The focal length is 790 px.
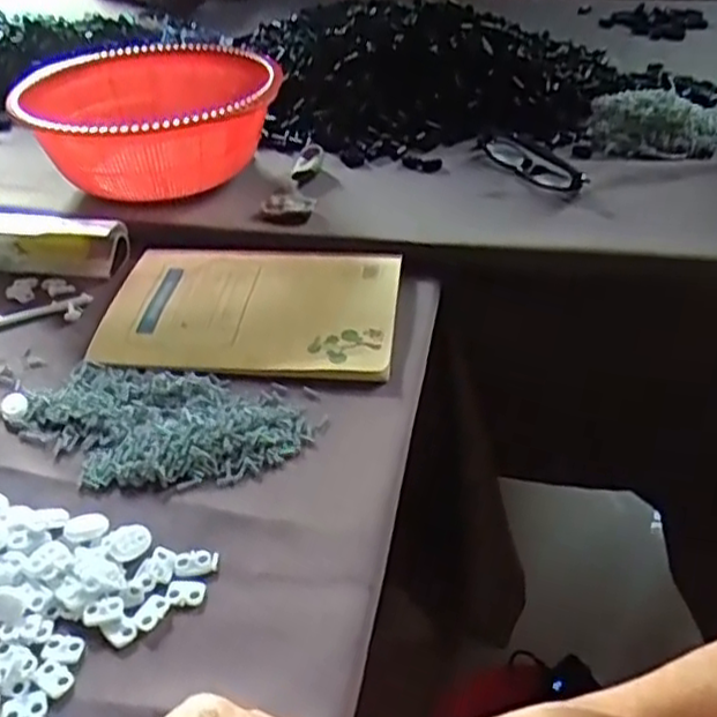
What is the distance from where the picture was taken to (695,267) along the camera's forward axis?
581mm

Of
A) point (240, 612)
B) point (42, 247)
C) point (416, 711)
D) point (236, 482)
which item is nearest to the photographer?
point (240, 612)

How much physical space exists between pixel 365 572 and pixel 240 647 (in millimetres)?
71

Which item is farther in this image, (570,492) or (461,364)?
(570,492)

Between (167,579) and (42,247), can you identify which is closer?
(167,579)

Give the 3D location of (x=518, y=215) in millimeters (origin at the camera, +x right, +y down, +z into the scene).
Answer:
(139, -124, 687)

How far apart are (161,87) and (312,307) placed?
38.2 centimetres

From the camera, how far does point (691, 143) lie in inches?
29.91

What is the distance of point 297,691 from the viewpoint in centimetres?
34.7

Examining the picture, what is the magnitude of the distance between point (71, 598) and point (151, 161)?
38.3 centimetres

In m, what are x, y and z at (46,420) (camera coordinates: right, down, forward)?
(-0.194, 0.039, 0.490)

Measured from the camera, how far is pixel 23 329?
581 millimetres

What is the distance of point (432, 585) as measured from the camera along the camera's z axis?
880 millimetres

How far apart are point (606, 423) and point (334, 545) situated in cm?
37.5

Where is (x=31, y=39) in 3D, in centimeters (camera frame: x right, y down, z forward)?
(-40.0, -39.0, 95.2)

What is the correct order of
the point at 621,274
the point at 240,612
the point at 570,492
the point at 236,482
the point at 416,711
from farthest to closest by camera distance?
the point at 416,711
the point at 570,492
the point at 621,274
the point at 236,482
the point at 240,612

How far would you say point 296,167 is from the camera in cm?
74.3

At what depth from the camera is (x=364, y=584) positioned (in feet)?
1.283

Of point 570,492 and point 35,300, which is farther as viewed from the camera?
point 570,492

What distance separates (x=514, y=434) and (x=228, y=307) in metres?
0.317

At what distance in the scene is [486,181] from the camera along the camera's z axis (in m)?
0.727

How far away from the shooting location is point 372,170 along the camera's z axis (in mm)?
760
